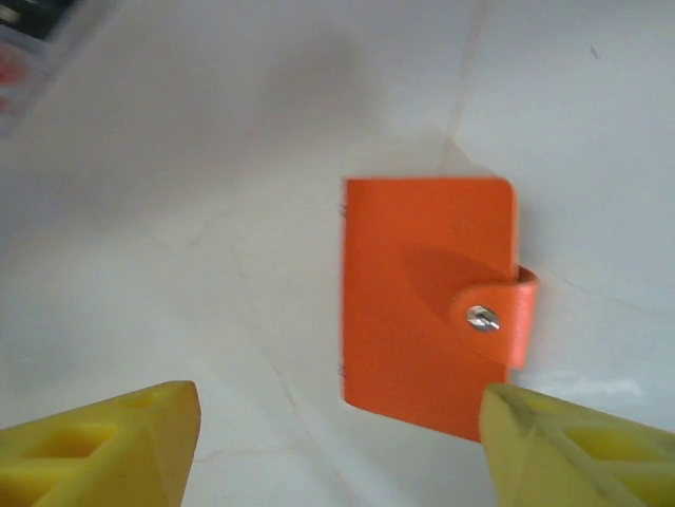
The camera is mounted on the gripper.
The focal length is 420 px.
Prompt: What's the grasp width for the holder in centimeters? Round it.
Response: About 8 cm.

